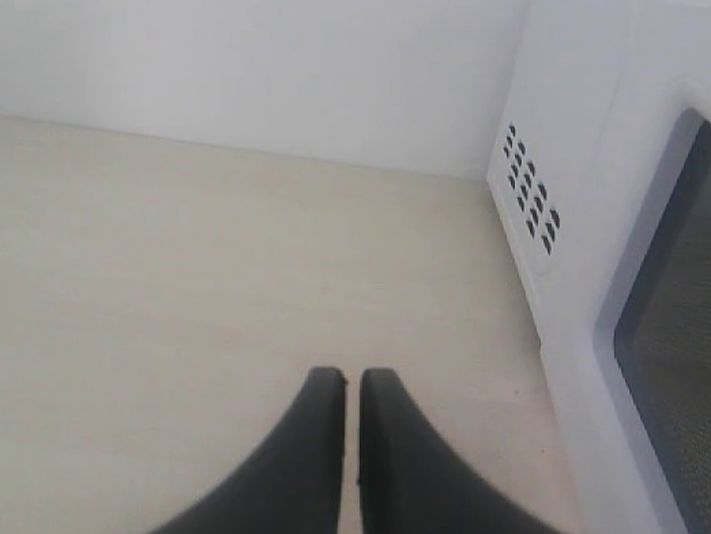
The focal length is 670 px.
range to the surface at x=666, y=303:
306 mm
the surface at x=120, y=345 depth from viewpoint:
420 mm
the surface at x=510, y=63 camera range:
601 mm
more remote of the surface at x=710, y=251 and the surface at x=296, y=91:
The surface at x=296, y=91
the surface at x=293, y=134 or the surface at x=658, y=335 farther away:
The surface at x=293, y=134
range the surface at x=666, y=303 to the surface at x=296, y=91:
427 mm
